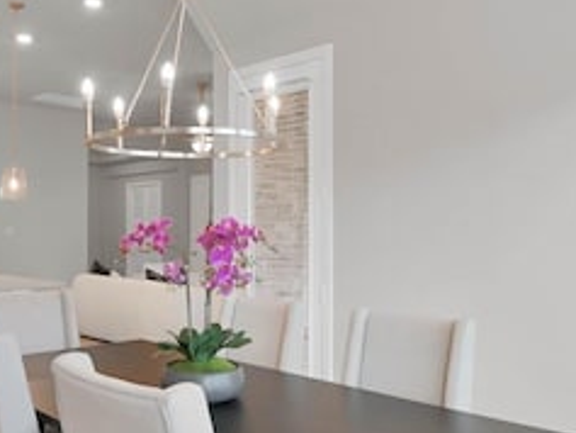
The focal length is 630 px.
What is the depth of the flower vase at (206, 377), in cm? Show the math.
Edge pixels: (164, 382), (245, 377)
Real span ≈ 25.7 cm
Span in the image = √((245 - 164)² + (382 - 377)²) = 81 px
Distance from the camera = focal length · real span / span in the image = 630 · 25.7 / 81 = 199.9 cm
